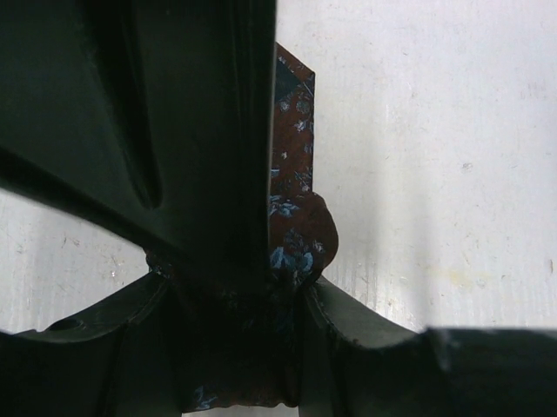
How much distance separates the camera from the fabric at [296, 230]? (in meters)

0.125 m

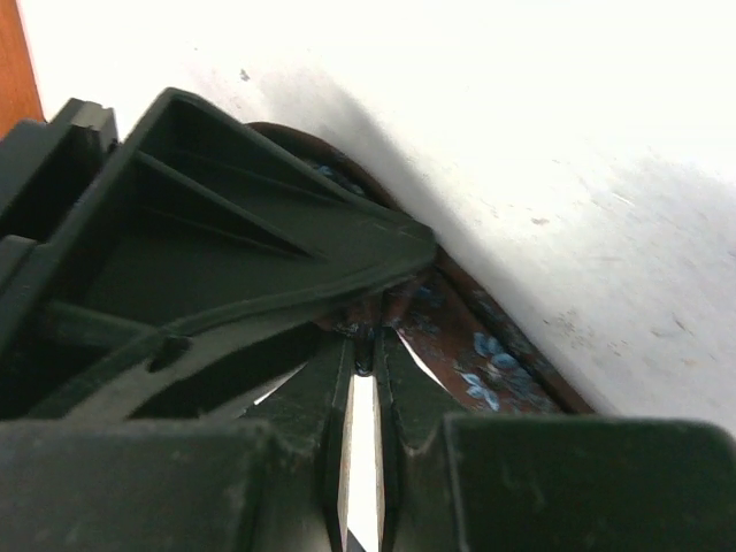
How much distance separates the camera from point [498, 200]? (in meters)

0.127 m

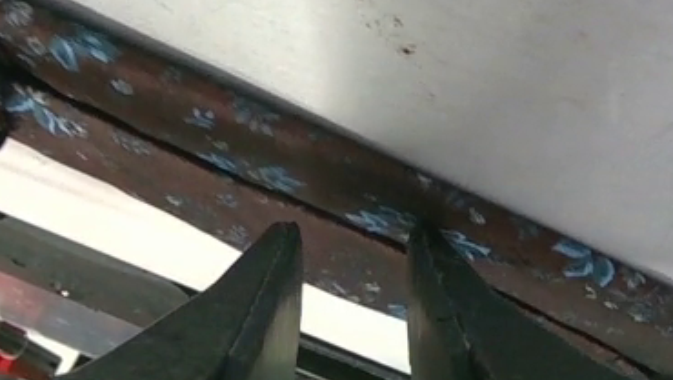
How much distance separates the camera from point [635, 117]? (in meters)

0.095 m

